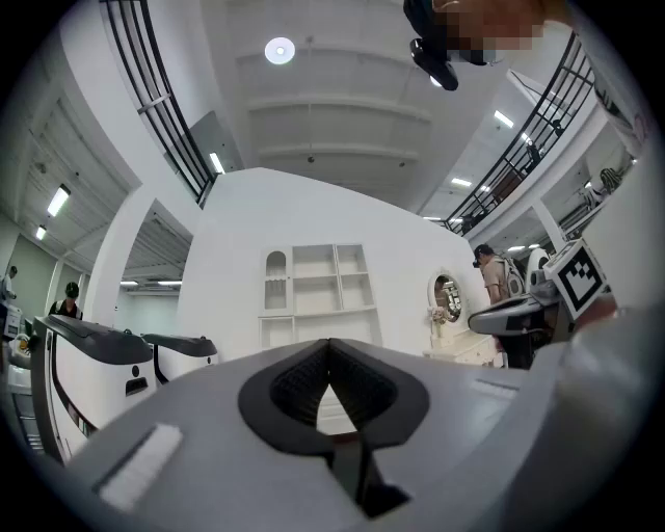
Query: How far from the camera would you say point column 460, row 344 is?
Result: 4.0 feet
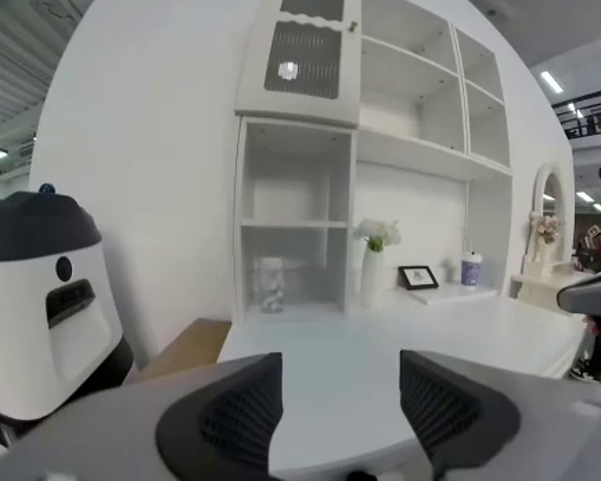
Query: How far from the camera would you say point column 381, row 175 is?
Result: 2.5 feet
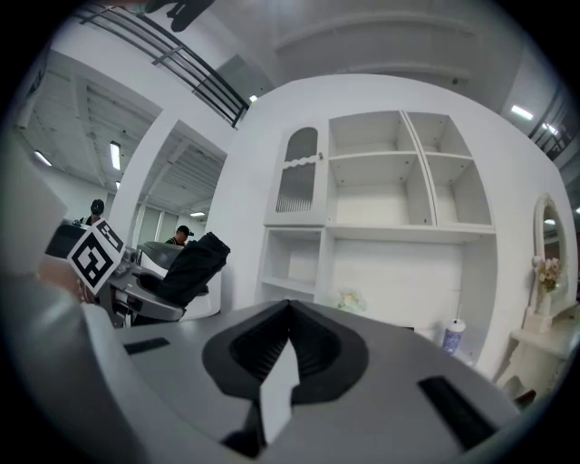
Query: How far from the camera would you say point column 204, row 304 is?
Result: 2.4 feet
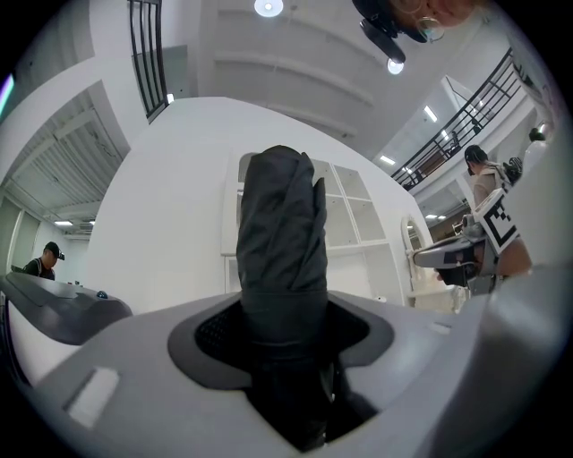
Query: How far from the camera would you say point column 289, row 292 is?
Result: 0.3 feet
